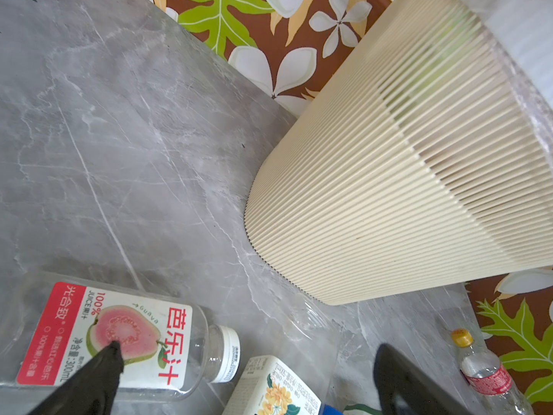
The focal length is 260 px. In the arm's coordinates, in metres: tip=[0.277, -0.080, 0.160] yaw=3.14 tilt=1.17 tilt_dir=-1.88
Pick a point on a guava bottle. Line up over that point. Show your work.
Guava bottle: pixel (70, 314)
Where the gripper would land: (154, 379)
Error right in the picture ~ -0.057 m
Error up in the picture ~ 0.030 m
Picture right, in the arm's axes = (cos(yaw), sin(yaw)) = (cos(3.14), sin(3.14)) = (-1.000, 0.002)
Picture up, in the arm's axes = (-sin(yaw), cos(yaw)) = (-0.002, -1.000)
Move = error right * picture right + error up * picture up = -0.057 * (-1.000, 0.002) + 0.030 * (-0.002, -1.000) = (0.057, -0.030) m
Goal = tip + move = (0.277, -0.080) + (0.057, -0.030) = (0.334, -0.110) m
Length of the move = sqrt(0.057**2 + (-0.030)**2) = 0.064 m
Already lined up (within 0.02 m)? 0.064 >= 0.02, so no
